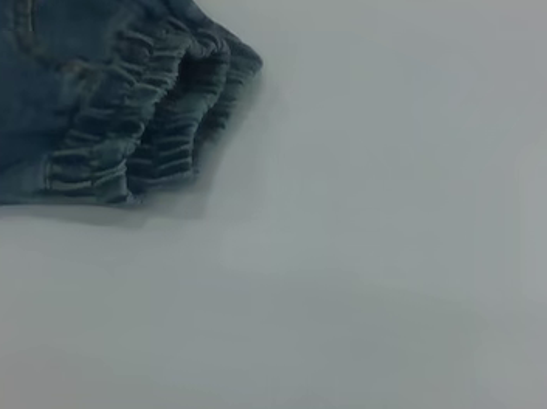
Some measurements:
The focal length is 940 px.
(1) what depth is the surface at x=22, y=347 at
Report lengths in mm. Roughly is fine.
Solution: 448 mm
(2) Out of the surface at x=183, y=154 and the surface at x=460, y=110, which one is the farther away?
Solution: the surface at x=460, y=110
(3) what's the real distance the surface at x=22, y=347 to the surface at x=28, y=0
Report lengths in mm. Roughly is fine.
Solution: 203 mm
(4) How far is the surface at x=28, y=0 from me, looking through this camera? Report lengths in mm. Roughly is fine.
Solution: 534 mm
